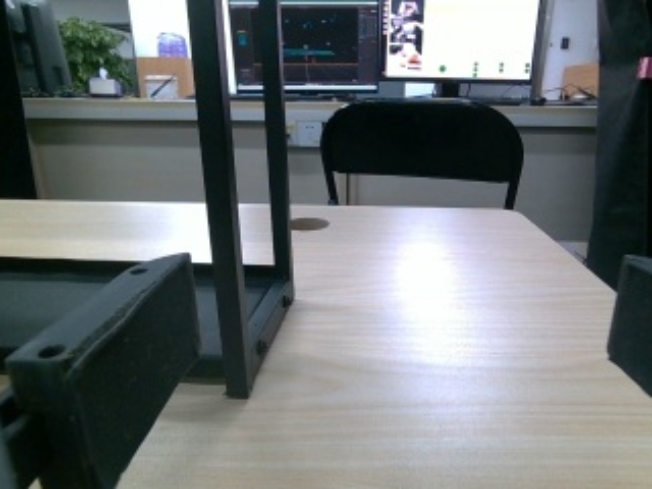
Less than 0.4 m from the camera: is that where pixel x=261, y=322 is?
yes

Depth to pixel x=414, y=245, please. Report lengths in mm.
Depth: 410 mm.

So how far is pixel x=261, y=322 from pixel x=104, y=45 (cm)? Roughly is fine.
That's roughly 439 cm.

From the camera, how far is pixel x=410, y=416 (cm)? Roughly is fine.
Around 19 cm.

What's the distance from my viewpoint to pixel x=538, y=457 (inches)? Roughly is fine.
Approximately 6 in.

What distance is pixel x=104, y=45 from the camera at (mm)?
Around 3862 mm.

